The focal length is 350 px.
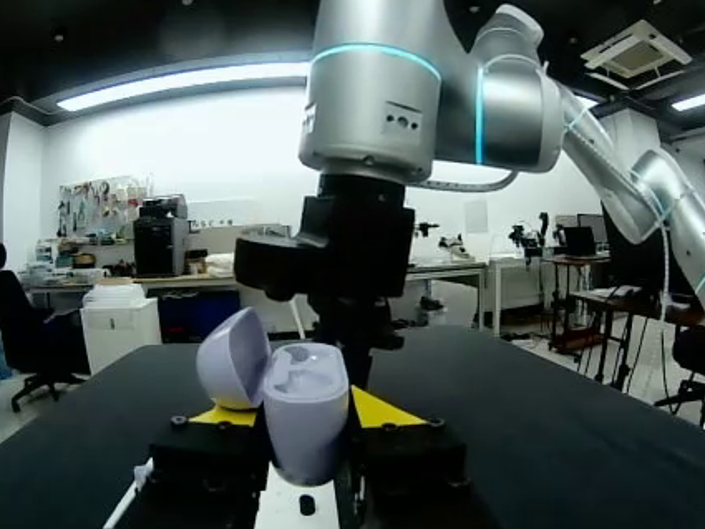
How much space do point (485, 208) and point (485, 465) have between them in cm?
277.6

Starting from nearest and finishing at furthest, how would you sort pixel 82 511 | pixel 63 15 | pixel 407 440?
pixel 407 440, pixel 82 511, pixel 63 15

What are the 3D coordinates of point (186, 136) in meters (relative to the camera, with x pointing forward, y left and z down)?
(2.875, 1.538, -1.212)

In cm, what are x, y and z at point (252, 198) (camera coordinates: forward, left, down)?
(298.0, 87.6, -59.1)

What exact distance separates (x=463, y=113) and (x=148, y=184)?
10.856 ft

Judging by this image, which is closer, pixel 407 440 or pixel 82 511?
pixel 407 440

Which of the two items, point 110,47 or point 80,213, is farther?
point 80,213

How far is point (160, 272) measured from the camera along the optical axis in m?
2.432

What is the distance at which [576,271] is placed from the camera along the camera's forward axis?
2866mm

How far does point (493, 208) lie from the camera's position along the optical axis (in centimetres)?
335.0

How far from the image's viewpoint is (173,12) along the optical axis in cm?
222.0

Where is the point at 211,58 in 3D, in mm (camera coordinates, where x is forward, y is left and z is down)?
(2522, 1198, -1829)

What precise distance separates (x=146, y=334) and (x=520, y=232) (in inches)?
118.83

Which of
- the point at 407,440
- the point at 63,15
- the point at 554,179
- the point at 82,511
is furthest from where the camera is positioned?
the point at 554,179

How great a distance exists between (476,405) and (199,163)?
3.157 meters

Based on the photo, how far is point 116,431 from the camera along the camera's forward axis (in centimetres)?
27.9

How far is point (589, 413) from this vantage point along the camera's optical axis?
290mm

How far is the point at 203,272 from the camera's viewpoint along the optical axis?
101.21 inches

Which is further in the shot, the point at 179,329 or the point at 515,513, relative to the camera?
the point at 179,329

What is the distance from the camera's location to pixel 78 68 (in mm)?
2167

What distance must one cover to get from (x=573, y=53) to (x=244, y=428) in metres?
4.470

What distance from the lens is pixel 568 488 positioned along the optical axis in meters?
0.189

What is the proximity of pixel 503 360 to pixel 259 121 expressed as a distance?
310.0cm
